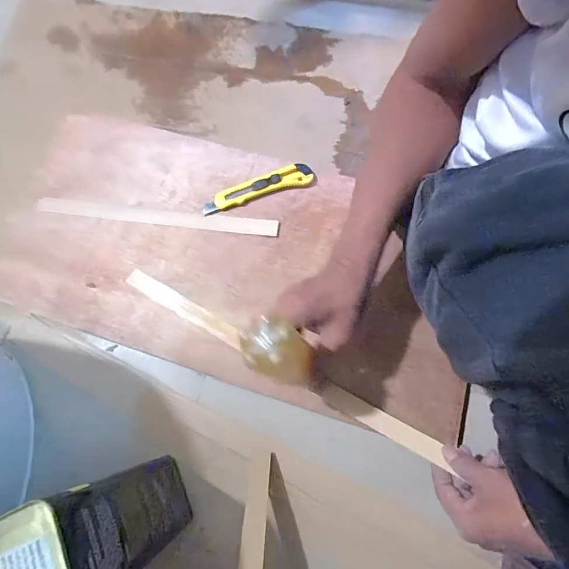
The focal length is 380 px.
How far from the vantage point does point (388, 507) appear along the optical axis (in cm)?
46.0

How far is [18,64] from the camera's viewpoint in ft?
2.115

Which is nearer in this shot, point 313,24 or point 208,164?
point 208,164

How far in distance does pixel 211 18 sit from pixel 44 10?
298 millimetres

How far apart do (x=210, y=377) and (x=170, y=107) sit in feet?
1.453

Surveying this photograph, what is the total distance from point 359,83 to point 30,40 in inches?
22.32

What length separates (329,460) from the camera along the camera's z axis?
0.475 meters

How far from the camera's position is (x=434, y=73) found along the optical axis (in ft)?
1.040

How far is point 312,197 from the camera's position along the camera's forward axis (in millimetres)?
549

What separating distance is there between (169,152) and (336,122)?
266mm

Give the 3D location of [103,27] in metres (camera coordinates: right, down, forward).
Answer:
(-0.318, -0.452, 0.673)

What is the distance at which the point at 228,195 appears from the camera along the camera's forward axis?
547mm

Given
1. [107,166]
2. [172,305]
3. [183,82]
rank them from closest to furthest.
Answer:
[172,305]
[107,166]
[183,82]

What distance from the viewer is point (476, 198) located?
243 millimetres

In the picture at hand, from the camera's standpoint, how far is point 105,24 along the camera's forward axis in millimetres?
676

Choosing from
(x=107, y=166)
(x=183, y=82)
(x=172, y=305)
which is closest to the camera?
(x=172, y=305)

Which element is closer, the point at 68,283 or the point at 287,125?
the point at 68,283

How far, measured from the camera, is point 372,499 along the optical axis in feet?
1.516

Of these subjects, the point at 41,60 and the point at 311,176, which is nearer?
the point at 311,176

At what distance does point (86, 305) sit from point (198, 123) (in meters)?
0.334

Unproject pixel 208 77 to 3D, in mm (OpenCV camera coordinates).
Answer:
(-127, -346, 642)

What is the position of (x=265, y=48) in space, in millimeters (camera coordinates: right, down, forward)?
(-33, -405, 658)

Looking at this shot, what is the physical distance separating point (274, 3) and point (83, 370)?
27.27 inches
